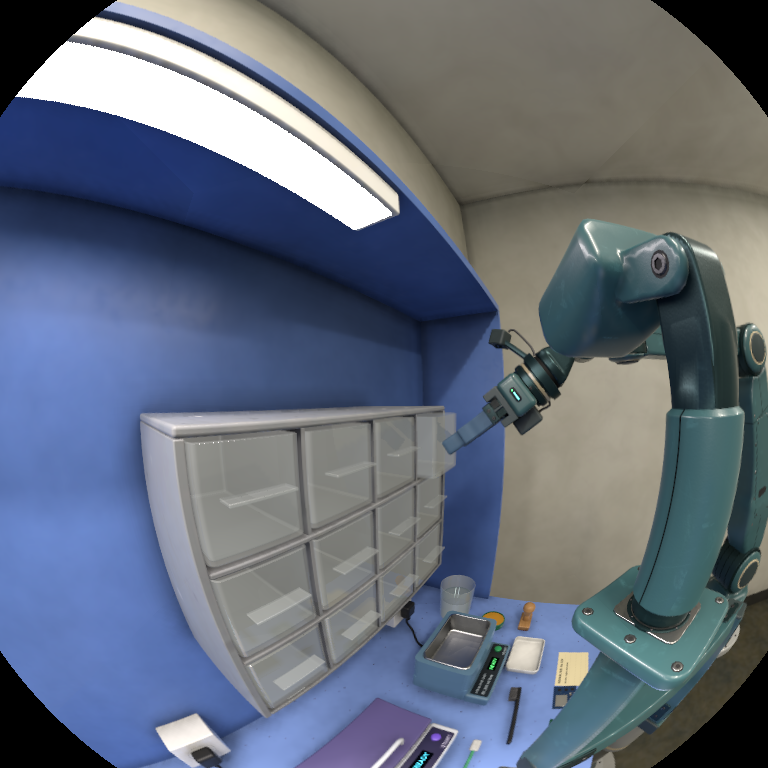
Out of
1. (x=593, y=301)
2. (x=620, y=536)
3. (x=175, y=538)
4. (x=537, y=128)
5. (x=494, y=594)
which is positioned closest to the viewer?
(x=593, y=301)

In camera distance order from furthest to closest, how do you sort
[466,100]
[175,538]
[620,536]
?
[620,536] → [466,100] → [175,538]

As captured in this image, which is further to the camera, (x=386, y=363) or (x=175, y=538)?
(x=386, y=363)

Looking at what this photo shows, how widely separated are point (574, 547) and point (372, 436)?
4.654 feet

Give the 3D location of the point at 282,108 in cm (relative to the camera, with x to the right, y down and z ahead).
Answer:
(-7.0, -18.9, 11.8)

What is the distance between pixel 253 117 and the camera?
4.24 inches

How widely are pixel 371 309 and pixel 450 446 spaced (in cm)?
34.2

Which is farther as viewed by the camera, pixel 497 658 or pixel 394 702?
pixel 497 658

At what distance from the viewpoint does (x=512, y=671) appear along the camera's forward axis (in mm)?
321

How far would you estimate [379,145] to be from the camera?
0.68 metres

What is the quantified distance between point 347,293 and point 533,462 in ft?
3.83

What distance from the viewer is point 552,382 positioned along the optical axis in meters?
0.29

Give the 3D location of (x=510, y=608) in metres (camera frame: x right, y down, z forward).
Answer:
(0.347, 0.617, 0.546)

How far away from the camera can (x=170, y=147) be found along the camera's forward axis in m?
0.13

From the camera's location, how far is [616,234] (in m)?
0.08

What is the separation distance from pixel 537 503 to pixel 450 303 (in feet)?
3.65

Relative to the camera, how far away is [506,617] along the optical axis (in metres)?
0.51

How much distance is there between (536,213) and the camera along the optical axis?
1163 millimetres

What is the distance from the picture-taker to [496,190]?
1225mm

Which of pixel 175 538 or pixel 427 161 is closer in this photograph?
pixel 175 538

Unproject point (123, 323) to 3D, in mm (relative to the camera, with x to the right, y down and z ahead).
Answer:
(-268, -62, 198)

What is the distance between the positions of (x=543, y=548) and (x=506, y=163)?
1936 millimetres

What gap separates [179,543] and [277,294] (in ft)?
1.11
